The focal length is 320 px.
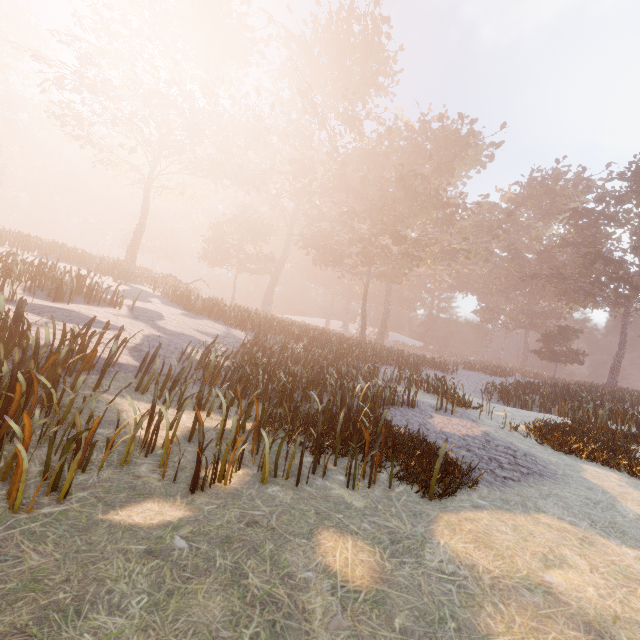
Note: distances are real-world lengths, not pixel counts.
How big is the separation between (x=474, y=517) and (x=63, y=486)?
5.79 metres

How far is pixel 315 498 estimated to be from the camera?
16.5 feet

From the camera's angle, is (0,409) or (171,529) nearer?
(171,529)

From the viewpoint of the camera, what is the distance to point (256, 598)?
3.07 m

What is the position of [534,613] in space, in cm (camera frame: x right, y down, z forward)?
(227, 310, 338)

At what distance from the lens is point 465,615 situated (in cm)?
323

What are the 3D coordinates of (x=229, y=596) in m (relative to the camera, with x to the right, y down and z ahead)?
(-0.86, 2.63, 3.04)

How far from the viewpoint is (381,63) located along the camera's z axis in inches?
1634

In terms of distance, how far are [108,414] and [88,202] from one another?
68927 mm

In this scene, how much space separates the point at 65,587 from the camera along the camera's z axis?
2.82 metres

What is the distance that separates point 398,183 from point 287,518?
125ft

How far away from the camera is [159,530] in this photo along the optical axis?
12.2ft

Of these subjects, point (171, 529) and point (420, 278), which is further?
point (420, 278)

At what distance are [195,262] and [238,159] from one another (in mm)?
35506

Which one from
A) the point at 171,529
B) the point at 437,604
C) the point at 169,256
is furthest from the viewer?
the point at 169,256

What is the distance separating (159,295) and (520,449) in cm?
2216

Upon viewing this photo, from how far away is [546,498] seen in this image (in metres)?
6.25

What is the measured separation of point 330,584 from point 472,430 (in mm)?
8914

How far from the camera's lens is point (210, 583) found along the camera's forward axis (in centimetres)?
315

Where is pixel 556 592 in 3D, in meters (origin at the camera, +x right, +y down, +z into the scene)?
(2.76, 3.19, 3.74)

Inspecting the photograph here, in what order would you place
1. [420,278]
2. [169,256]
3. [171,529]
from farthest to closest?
[420,278], [169,256], [171,529]

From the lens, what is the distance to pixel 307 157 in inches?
1534

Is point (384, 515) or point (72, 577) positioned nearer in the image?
point (72, 577)
